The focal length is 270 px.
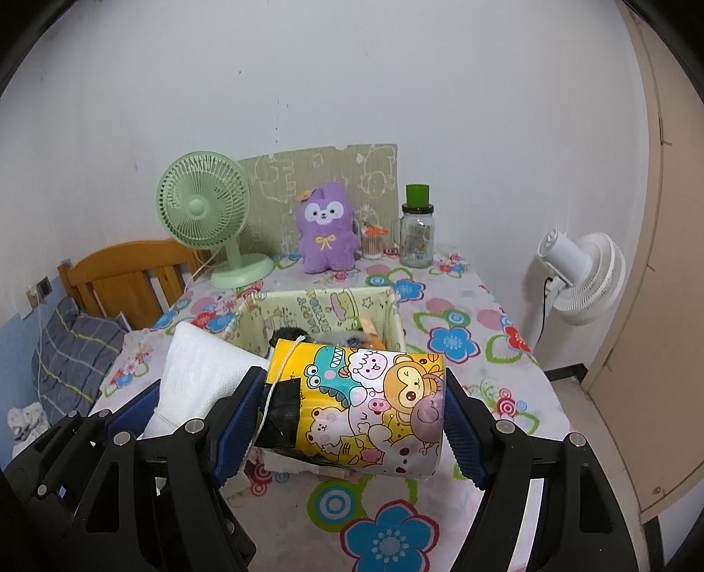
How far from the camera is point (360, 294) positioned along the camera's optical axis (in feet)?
1.128

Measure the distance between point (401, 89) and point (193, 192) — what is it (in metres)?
0.537

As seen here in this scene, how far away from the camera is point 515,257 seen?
0.728 metres

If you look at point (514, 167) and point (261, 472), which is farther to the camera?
point (514, 167)

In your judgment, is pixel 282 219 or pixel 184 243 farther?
pixel 282 219

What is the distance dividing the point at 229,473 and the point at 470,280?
56.9 centimetres

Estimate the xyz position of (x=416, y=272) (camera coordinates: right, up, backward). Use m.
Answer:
(0.147, 0.064, -0.587)

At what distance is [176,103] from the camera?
1.616 ft

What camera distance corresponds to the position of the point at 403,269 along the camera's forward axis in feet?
1.990

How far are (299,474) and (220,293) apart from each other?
466mm

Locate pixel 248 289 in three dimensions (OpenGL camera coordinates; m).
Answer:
(-0.229, 0.028, -0.585)

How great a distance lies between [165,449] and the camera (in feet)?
0.203

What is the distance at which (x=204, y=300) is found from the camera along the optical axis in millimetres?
556

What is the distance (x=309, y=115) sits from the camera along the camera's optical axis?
1.809 feet

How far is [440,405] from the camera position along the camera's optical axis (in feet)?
0.297

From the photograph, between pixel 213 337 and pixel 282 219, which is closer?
pixel 213 337

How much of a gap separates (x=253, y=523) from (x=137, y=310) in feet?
3.280
